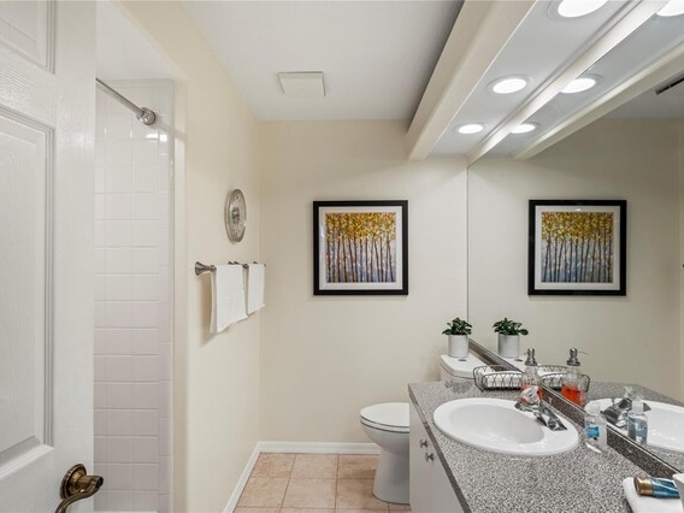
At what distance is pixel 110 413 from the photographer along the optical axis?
1.82 m

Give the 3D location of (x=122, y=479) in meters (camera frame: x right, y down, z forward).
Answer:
(-1.01, 1.03, 1.79)

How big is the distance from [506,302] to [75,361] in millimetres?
2055

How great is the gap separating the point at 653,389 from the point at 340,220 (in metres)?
2.11

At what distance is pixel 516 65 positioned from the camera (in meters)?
1.49

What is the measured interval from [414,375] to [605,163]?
2020 millimetres

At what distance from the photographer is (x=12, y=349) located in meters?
0.68

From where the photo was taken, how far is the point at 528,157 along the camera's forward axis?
1905 mm

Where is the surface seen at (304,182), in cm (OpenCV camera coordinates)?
(-29, -57, 299)

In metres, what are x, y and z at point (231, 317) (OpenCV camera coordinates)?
(-0.58, 0.32, 2.05)

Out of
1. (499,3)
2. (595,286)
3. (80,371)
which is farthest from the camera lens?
(595,286)

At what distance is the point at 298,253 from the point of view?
2987 millimetres

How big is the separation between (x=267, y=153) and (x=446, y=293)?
5.69 ft

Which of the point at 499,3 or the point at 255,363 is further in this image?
the point at 255,363

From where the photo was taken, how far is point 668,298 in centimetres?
115

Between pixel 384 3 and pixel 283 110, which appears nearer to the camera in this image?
pixel 384 3

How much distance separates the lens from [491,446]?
48.8 inches

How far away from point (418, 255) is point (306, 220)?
89 centimetres

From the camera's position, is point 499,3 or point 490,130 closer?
point 499,3

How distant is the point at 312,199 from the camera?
2985 mm

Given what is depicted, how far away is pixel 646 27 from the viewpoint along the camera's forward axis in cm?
112

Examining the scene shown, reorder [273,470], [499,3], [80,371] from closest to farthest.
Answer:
1. [80,371]
2. [499,3]
3. [273,470]

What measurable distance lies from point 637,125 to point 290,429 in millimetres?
2818
